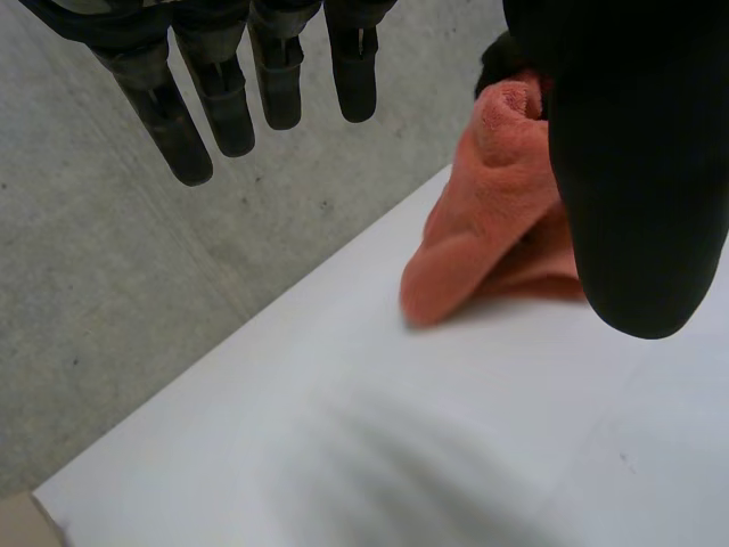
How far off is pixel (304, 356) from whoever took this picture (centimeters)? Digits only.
47.7
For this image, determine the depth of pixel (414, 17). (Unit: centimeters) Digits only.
81.8
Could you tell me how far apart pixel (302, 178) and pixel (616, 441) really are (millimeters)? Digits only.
601
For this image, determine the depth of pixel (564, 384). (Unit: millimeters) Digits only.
268
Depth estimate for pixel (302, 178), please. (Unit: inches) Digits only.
28.4
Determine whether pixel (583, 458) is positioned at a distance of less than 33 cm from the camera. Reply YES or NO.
YES
